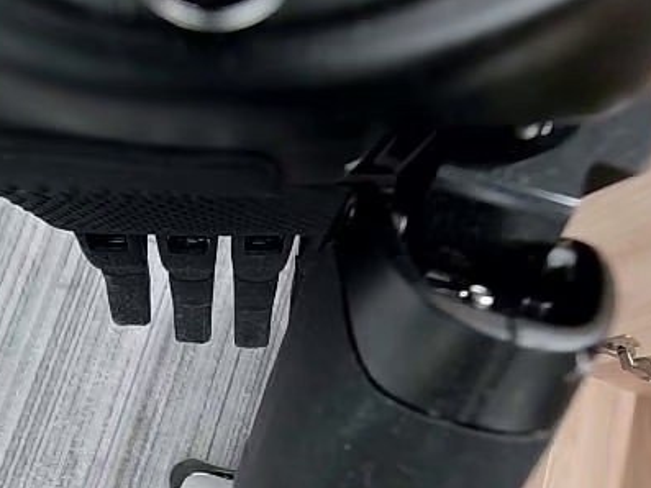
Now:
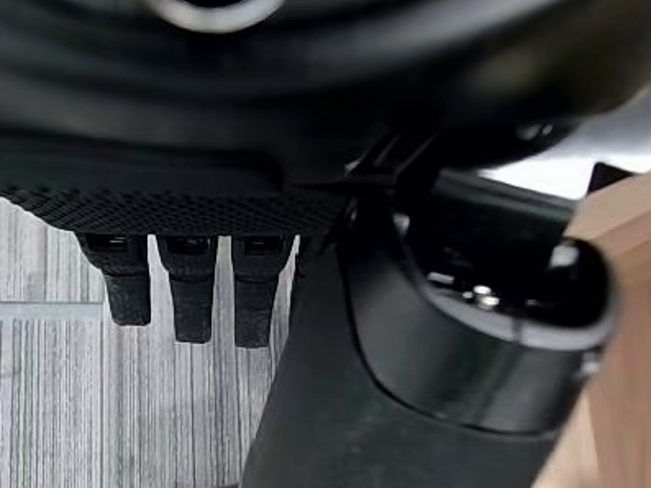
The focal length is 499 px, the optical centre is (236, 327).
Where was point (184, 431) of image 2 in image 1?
[211, 405]
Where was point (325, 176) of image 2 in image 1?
on the gripper
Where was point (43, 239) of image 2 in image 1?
hidden
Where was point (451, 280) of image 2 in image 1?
on the gripper
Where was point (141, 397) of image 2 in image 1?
[181, 357]
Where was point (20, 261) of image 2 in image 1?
hidden
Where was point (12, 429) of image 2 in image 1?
[47, 344]
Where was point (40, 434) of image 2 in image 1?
[72, 359]
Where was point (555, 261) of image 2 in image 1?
on the gripper
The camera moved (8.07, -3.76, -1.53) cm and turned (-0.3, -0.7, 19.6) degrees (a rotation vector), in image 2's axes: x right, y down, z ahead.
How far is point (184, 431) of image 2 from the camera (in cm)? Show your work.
Match in image 1: (211, 405)
Lens distortion: small
With the camera's turn undone = (211, 405) rotated by (0.3, 0.7, -19.6) degrees = (244, 405)
Parallax in x = 244 - 184 = 60 px
Pixels from centre = 244 - 236 = 8 px
Depth = (focal length × move right - pixels from centre × move ahead) / parallax = (499 × 8.07 - 8 × (-1.53)) / 60 = (4026.93 - (-12.24)) / 60 = 4039.17 / 60 = 67.3 cm
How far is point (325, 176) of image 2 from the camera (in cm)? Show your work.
Match in image 1: it moves with the camera, so can't triangulate
Depth by eye ≈ 6.2 cm
